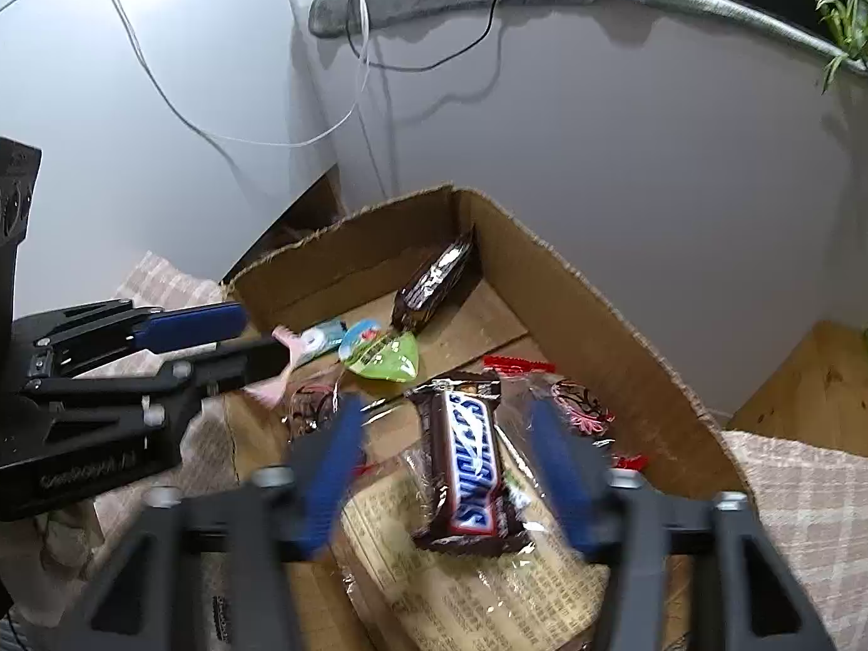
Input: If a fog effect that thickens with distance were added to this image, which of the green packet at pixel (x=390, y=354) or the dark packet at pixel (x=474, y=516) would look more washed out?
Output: the green packet
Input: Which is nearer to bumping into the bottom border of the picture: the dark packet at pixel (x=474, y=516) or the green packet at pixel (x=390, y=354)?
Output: the dark packet
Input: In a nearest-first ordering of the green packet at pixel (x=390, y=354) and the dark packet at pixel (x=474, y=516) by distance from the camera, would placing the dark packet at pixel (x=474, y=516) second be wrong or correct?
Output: wrong
